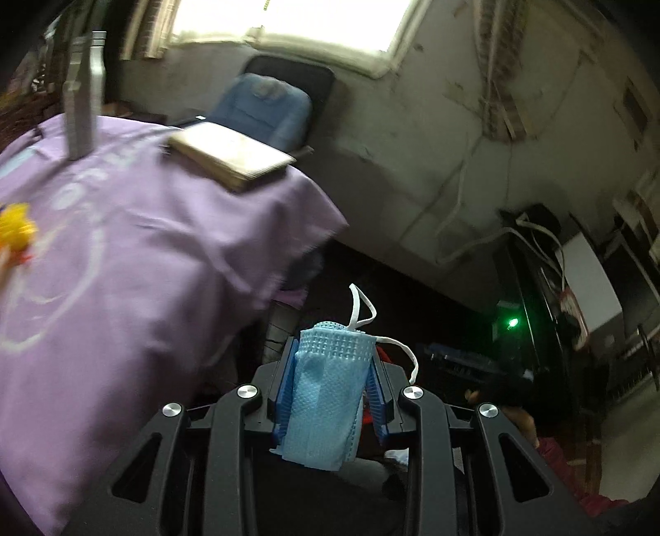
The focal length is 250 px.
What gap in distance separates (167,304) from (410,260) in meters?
1.183

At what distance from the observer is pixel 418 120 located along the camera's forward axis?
768 mm

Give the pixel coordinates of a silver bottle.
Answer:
[85, 95]

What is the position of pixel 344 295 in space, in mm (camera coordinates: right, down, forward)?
(64, 75, 1228)

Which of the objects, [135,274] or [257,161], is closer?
[135,274]

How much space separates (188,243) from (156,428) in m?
0.144

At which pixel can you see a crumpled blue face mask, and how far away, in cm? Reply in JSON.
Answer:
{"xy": [326, 392], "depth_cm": 9.4}

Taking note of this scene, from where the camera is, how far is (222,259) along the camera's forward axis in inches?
6.90

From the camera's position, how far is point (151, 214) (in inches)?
7.05

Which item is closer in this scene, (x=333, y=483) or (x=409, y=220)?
(x=333, y=483)

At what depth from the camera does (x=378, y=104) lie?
2.549 ft

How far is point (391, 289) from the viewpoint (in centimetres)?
135.2

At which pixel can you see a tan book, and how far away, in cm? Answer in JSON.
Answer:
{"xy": [231, 155], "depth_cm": 23.9}

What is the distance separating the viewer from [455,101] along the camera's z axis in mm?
666

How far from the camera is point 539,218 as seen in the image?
636 millimetres

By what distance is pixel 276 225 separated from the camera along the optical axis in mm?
233

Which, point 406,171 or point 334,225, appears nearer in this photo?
point 334,225

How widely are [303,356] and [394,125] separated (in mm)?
976

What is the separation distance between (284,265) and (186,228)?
0.107 meters

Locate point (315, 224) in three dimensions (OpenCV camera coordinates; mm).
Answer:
(-18, -66, 294)

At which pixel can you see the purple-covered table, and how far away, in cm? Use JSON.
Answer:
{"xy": [136, 248], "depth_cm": 15.1}
